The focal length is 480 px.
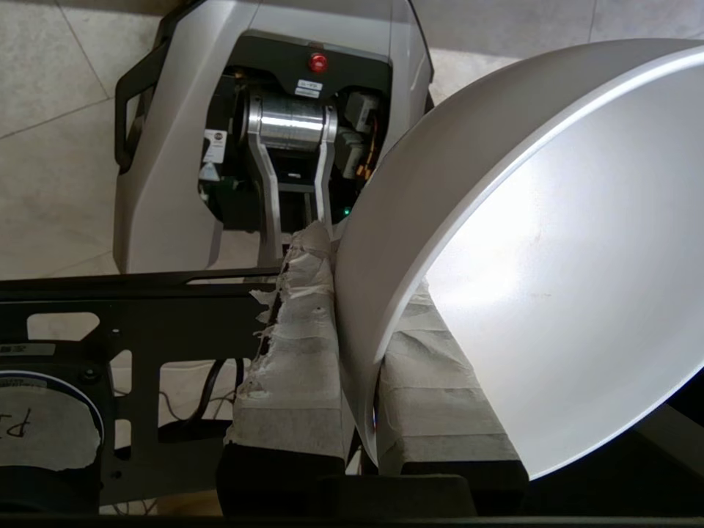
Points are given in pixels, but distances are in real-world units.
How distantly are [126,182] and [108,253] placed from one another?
1.251 feet

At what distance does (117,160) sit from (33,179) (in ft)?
1.012

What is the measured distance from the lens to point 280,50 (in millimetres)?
726

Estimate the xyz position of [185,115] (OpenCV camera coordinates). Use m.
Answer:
(-0.262, -0.234, 0.732)

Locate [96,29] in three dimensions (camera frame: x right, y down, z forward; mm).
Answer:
(-461, -424, 821)

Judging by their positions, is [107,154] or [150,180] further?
[107,154]

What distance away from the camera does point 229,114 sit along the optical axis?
0.793 metres

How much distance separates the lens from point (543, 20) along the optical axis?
1130 millimetres

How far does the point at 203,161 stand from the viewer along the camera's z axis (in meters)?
0.823

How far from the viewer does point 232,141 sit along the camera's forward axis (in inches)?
32.51

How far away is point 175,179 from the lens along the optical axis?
0.792 metres

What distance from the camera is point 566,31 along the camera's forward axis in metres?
1.167

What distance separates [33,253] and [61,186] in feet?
0.625

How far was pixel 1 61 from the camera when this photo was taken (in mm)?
795

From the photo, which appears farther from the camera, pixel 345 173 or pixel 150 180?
pixel 345 173

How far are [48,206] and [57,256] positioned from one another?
0.133m

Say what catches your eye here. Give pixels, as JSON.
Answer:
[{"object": "dish", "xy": [568, 257]}]

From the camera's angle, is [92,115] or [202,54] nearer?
[202,54]
